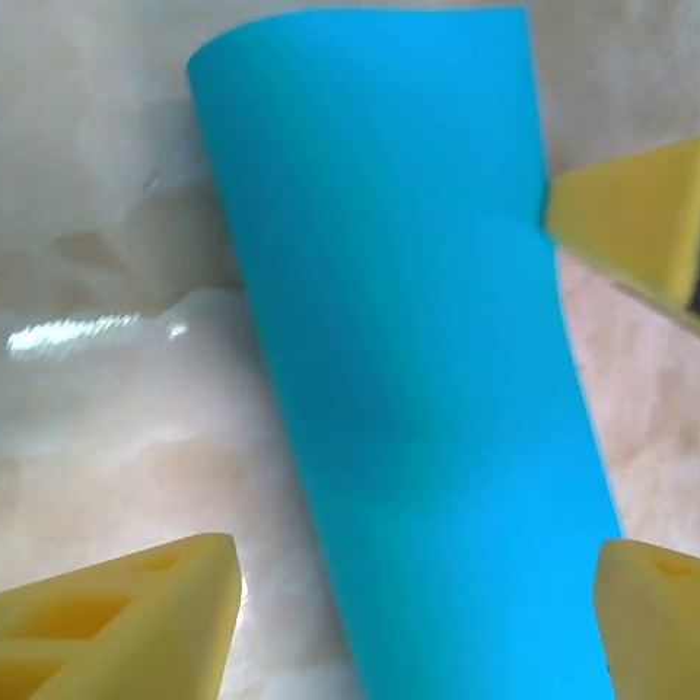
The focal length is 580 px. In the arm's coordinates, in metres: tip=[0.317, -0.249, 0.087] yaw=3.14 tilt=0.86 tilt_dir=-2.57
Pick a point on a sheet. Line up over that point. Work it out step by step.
Sheet: at (410, 366)
Where the gripper would land: (229, 485)
Offset right in the picture ≈ 0.020 m
Offset up in the picture ≈ 0.031 m
Picture right, in the arm's axes = (cos(yaw), sin(yaw)) = (cos(3.14), sin(3.14)) = (-1.000, 0.002)
Picture up, in the arm's axes = (-sin(yaw), cos(yaw)) = (-0.002, -1.000)
Move = offset right × picture right + offset up × picture up = 0.020 × (-1.000, 0.002) + 0.031 × (-0.002, -1.000) = (-0.020, -0.031) m
New position = tip + move = (0.317, -0.249) + (-0.020, -0.031) = (0.297, -0.280) m
Distance to move = √((-0.020)² + (-0.031)²) = 0.037 m
Lined up before the move (within 0.02 m)? 0.037 ≥ 0.02, so no
